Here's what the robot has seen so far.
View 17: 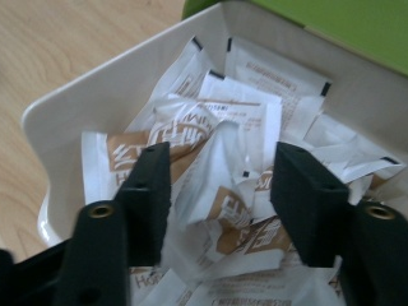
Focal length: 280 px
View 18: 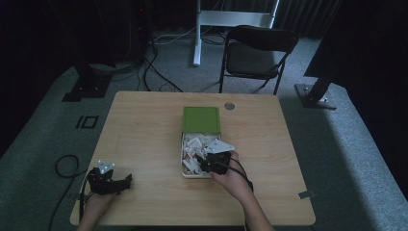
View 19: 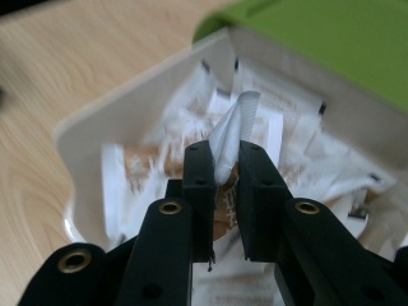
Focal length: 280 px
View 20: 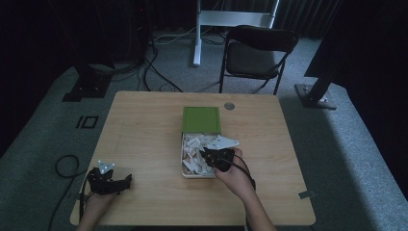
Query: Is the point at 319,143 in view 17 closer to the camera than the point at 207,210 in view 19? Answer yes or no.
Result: no
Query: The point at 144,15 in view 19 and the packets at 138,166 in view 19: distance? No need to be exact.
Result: approximately 326 mm
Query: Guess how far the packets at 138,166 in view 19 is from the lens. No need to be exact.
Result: approximately 153 mm
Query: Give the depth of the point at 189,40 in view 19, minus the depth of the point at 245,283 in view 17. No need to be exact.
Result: 260 mm
